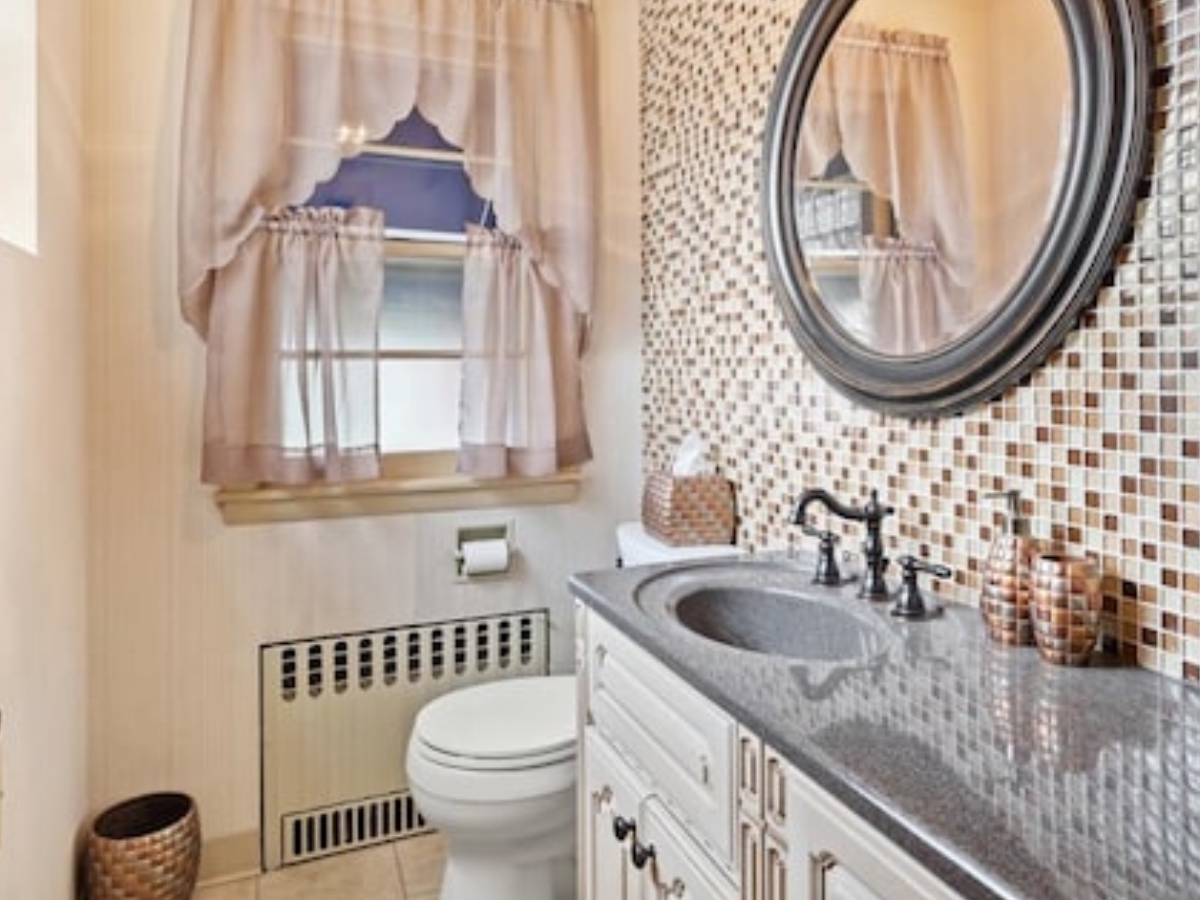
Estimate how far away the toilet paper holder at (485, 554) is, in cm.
227.7
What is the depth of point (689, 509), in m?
1.984
